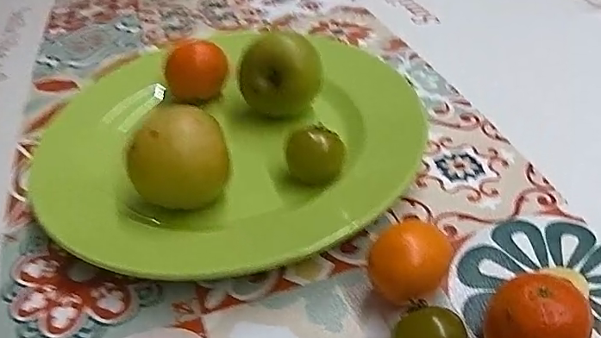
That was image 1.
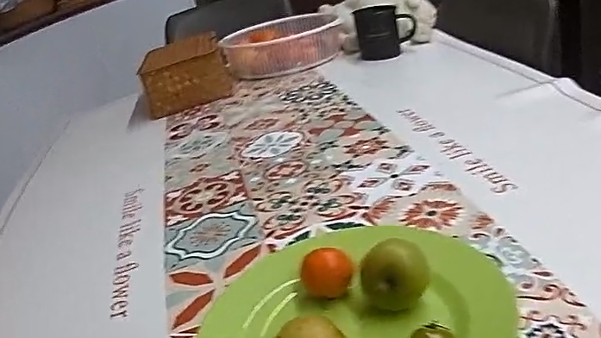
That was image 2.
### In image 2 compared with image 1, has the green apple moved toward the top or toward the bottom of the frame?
Toward the bottom

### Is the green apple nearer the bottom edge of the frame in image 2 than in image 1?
Yes

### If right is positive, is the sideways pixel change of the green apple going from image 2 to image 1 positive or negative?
Negative

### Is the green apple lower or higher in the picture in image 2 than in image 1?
Lower

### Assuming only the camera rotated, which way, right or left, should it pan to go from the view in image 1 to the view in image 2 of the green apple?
Left

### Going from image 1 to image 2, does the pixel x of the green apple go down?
No

